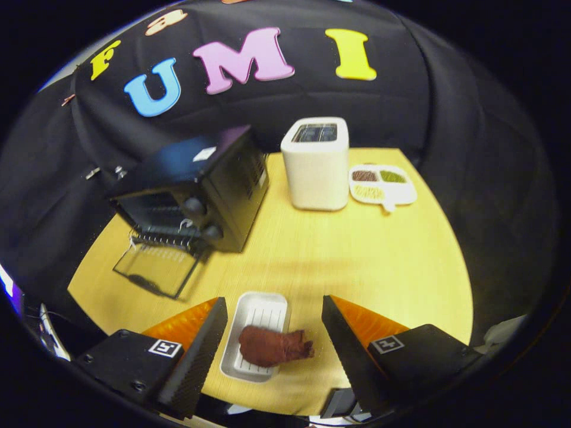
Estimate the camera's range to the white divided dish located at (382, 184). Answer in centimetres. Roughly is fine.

40cm

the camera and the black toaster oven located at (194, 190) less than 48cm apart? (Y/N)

Y

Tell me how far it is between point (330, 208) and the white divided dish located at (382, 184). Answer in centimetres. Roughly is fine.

15cm

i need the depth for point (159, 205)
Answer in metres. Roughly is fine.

0.45m

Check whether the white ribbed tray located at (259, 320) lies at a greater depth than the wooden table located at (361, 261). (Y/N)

N

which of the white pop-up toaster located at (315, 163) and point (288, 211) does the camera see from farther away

point (288, 211)

